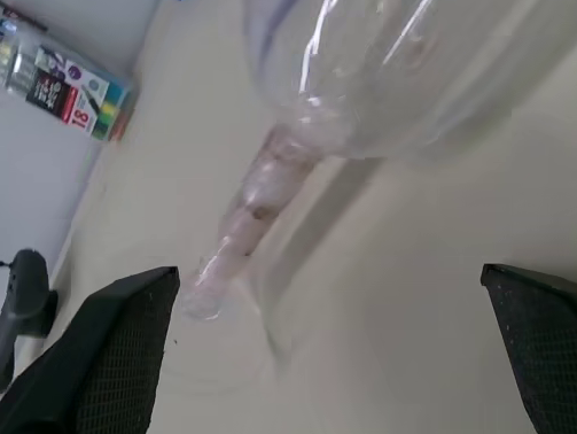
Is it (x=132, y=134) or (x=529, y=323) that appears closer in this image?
(x=529, y=323)

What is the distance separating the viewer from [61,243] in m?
0.644

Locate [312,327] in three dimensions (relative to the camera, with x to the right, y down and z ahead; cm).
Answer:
(0.8, 3.7, 14.8)

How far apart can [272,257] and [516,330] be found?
10.6 centimetres

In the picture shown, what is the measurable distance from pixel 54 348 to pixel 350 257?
0.094 m

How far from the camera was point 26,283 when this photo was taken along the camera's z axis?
0.504 m

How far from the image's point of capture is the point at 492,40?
0.117 m

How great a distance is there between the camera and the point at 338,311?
0.139 m

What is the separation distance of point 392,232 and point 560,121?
49 mm

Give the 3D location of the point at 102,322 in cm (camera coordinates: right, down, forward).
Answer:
(-2.8, 1.6, 6.8)

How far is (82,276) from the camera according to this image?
0.494m

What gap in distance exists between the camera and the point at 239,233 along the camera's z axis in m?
0.164

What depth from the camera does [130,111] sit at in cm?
48.9

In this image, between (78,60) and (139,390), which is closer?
(139,390)

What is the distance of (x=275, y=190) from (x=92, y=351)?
97mm

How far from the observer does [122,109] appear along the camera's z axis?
1.605ft

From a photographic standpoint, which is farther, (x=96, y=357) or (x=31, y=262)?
(x=31, y=262)
